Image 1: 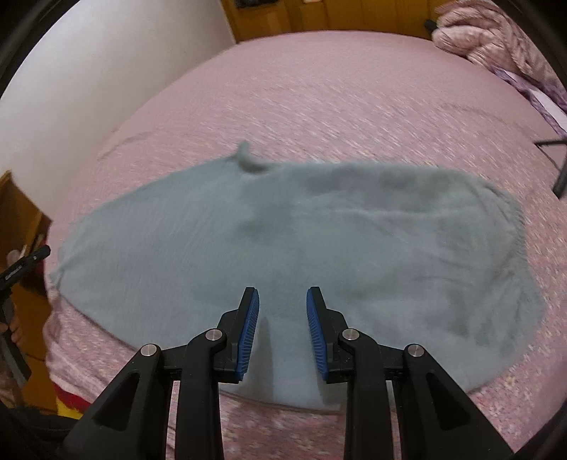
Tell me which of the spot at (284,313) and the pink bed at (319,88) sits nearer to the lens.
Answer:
the spot at (284,313)
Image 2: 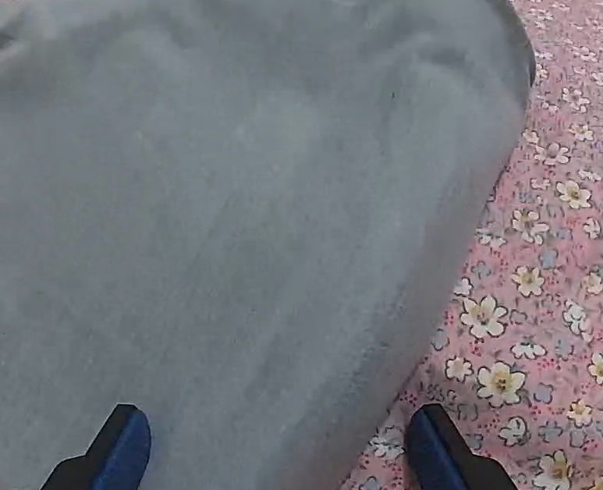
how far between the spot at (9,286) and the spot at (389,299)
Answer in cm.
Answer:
12.8 centimetres
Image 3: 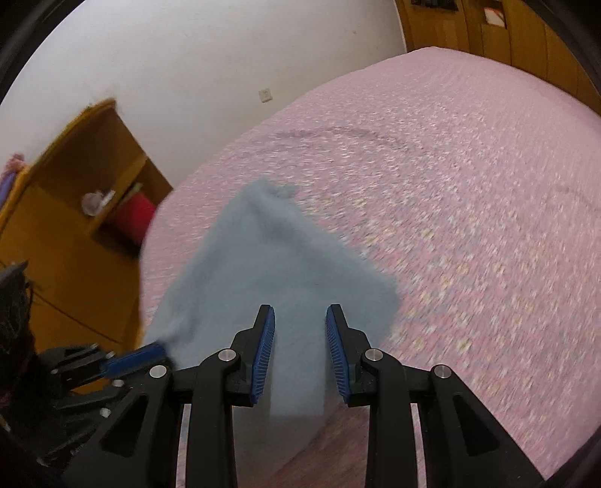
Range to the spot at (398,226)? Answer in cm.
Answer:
20.2 centimetres
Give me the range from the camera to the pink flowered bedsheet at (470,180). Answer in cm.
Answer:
20.3 centimetres
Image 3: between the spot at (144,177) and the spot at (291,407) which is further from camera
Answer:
the spot at (144,177)
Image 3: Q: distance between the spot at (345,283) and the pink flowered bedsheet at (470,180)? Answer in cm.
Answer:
19.0 centimetres
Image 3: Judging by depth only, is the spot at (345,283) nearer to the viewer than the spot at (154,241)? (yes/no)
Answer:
yes
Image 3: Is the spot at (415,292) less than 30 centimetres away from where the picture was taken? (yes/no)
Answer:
yes
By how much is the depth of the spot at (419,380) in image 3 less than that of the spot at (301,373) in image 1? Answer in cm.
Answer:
5.1 centimetres
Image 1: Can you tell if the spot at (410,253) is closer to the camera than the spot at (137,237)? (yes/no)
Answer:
yes
